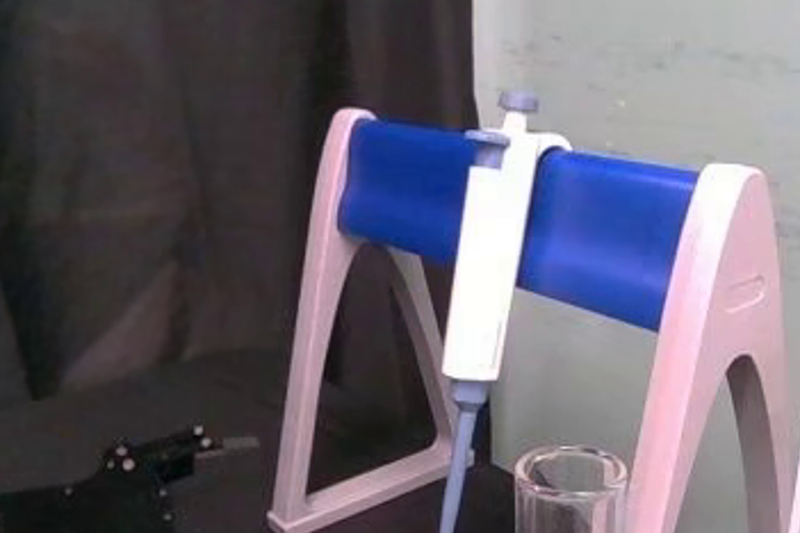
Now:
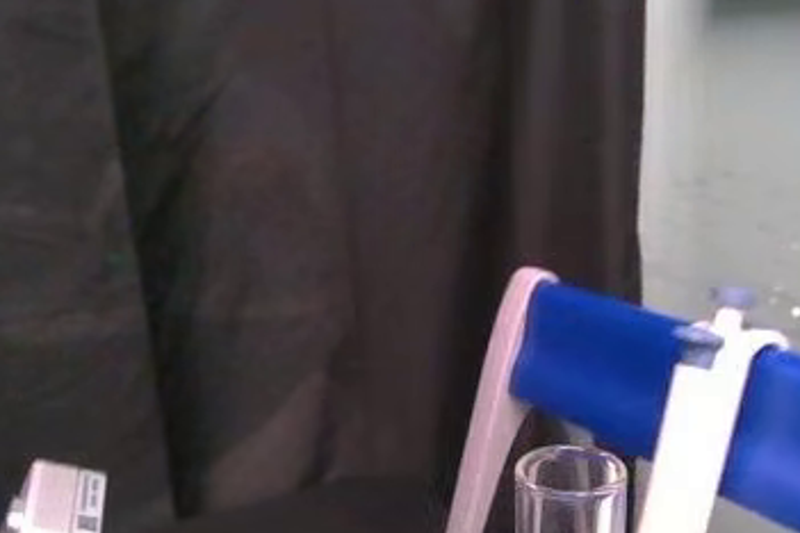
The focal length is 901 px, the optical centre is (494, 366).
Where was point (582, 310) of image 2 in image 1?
[397, 141]
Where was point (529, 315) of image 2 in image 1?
[351, 152]
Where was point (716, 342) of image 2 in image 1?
[503, 142]
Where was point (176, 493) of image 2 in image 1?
[29, 374]
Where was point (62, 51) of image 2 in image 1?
out of view
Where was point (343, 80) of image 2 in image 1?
out of view
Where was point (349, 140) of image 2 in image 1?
[175, 7]
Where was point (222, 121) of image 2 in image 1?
out of view
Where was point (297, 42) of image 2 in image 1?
out of view
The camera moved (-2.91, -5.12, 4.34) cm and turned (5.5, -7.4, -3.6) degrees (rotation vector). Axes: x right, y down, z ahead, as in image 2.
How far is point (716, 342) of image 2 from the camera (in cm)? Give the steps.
Match in image 1: (503, 142)
Lens distortion: small
Without the rotation = (503, 142) rotated by (-5.5, 7.4, 3.6) degrees = (630, 235)
Parallax in y = 235 - 342 = -107 px
Pixels from centre = 235 - 366 = -131 px
Depth = (focal length * move down - pixels from centre * move ahead) / parallax = (901 * (-5.12) - (-131) * 4.34) / (-107) = (-4613.12 - (-568.54)) / (-107) = -4044.58 / (-107) = 37.8 cm
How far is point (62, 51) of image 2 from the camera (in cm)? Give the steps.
Match in image 1: out of view, so can't triangulate
Depth ≈ 64.9 cm
